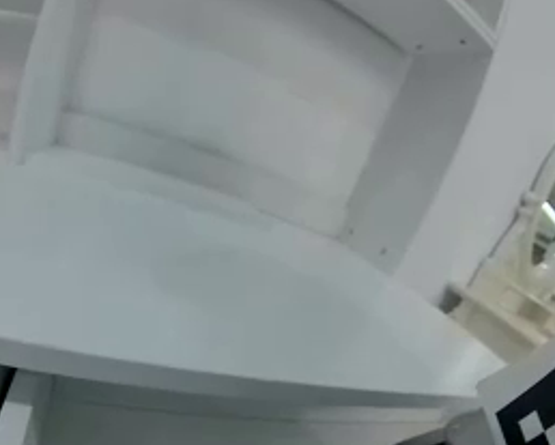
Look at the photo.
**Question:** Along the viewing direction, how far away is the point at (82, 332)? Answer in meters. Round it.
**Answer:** Around 0.12 m

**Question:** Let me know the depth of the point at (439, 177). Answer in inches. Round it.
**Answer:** Around 25 in

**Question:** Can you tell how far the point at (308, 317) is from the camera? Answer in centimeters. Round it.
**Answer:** Around 25 cm

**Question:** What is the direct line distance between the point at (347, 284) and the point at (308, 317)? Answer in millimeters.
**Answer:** Around 176 mm

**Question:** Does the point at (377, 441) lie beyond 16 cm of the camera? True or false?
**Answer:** True

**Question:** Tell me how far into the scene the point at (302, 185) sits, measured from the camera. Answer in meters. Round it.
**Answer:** Around 0.78 m

